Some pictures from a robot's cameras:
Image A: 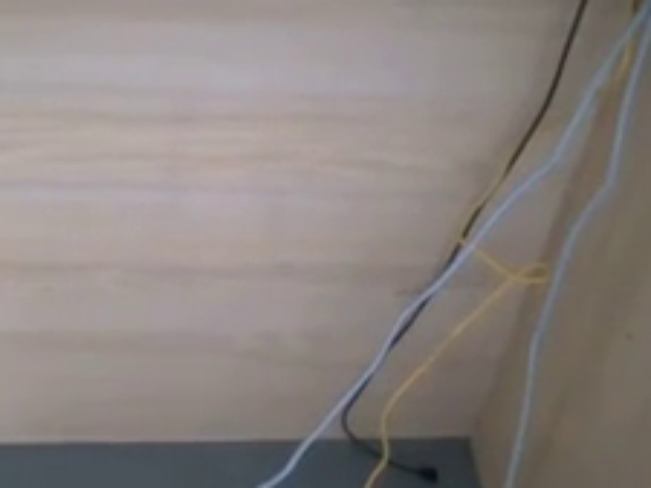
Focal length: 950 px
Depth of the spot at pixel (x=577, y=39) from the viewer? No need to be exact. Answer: About 910 mm.
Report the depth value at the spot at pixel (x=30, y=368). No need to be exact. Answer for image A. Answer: Approximately 1134 mm.
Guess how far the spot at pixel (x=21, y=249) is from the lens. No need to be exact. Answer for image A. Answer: Estimated at 1014 mm.
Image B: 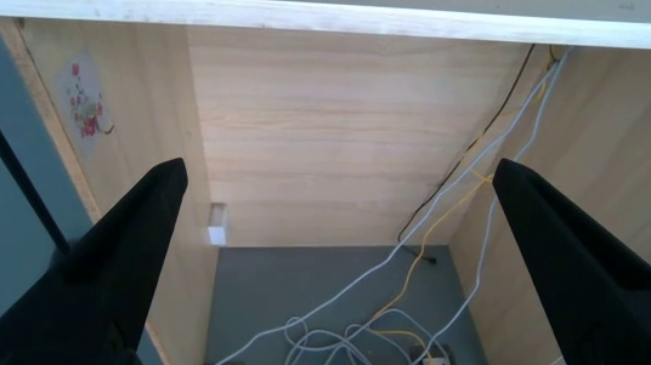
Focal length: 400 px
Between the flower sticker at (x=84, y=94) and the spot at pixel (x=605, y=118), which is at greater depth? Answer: The spot at pixel (x=605, y=118).
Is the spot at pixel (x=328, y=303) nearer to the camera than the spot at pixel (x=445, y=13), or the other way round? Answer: The nearer one is the spot at pixel (x=445, y=13).
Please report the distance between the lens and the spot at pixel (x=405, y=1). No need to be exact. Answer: It's 275 mm away.
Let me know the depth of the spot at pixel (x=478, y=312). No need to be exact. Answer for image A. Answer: I'd estimate 1138 mm.
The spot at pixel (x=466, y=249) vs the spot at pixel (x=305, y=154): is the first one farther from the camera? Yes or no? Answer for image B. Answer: yes
